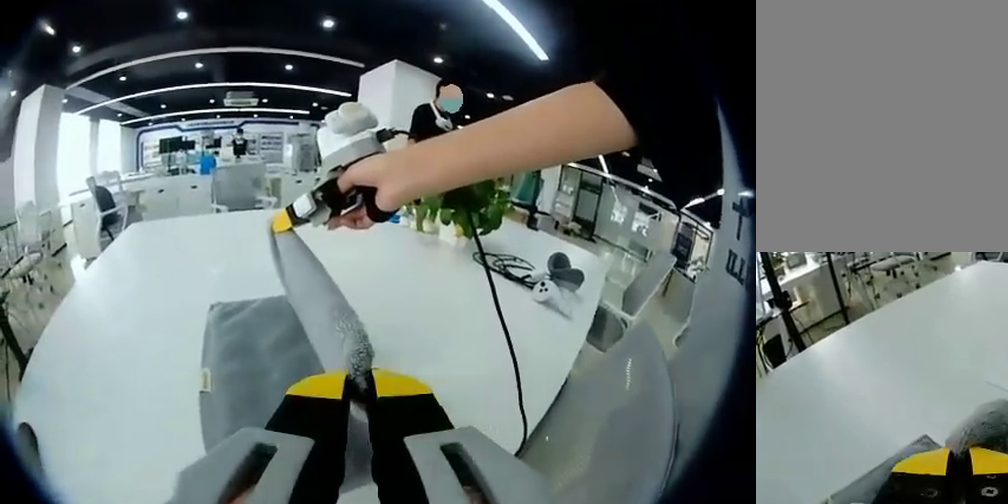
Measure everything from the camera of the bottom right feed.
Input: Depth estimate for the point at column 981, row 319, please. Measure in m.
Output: Roughly 0.498 metres.
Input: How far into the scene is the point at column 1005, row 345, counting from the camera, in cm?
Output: Roughly 40.5 centimetres.
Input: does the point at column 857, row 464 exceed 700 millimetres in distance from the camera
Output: No.
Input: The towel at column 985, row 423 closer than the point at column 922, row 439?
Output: Yes.
